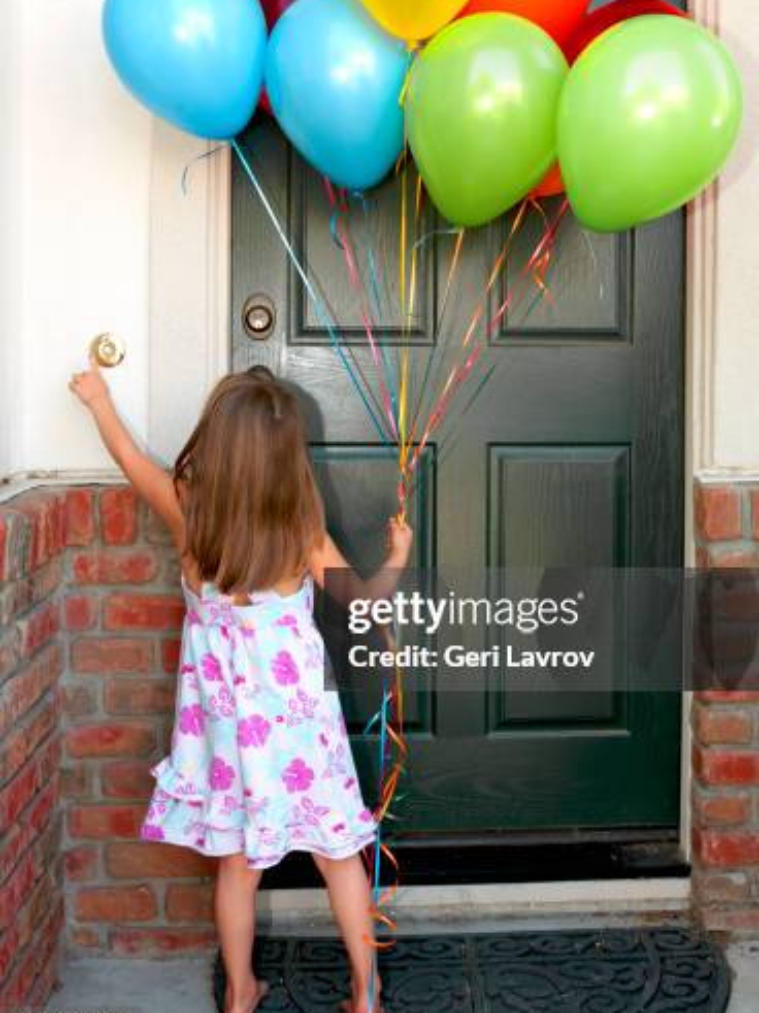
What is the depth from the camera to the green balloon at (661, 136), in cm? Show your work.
Opposite edges: (646, 15), (646, 224)
Physical span parallel to the image plane ≈ 32.2 cm
Span in pixels = 224 − 15 = 209 px
Focal length ≈ 1110 px
Distance from the camera = focal length × physical span / span in pixels = 1110 × 32.2 / 209 = 171.0 cm
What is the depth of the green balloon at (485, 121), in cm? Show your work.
Opposite edges: (481, 13), (481, 226)
Physical span parallel to the image plane ≈ 34.1 cm
Span in pixels = 226 − 13 = 213 px
Distance from the camera = focal length × physical span / span in pixels = 1110 × 34.1 / 213 = 177.7 cm
